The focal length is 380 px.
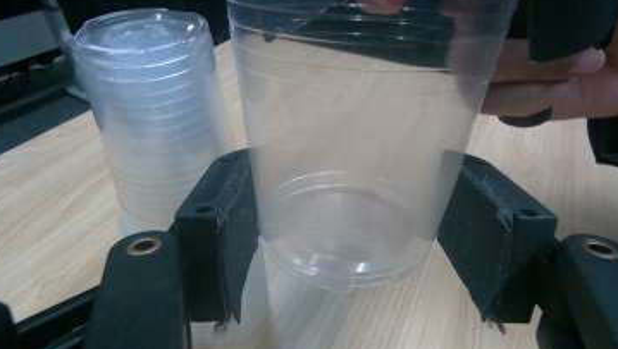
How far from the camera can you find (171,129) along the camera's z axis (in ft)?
0.47

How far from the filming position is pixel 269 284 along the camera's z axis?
0.874 feet

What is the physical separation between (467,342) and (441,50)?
8.85 inches

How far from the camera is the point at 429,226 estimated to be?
0.292ft

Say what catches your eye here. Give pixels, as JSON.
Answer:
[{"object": "clear cup", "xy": [353, 133]}]

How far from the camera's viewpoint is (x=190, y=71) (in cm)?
13.8

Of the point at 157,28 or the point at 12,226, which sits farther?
the point at 12,226

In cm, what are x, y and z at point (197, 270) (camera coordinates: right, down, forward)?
(-2.3, 2.0, 7.7)

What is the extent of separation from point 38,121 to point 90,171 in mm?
1461

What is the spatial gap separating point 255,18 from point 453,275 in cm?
25.5

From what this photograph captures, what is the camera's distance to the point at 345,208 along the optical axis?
81 mm

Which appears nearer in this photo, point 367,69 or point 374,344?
point 367,69

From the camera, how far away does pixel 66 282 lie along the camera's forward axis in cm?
26.8

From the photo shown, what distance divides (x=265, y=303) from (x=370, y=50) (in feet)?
0.71

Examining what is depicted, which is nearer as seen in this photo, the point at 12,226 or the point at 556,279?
the point at 556,279

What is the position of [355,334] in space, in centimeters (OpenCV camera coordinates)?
(2.9, 10.1, 23.7)

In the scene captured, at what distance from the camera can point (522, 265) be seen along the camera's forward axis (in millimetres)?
77

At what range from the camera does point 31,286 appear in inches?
10.48
